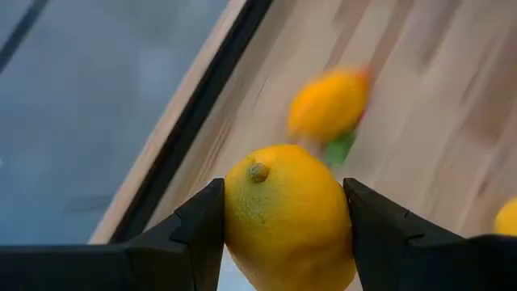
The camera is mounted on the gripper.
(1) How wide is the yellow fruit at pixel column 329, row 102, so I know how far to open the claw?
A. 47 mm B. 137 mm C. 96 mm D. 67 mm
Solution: D. 67 mm
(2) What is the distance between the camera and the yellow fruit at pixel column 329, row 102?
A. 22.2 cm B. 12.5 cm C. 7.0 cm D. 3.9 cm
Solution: A. 22.2 cm
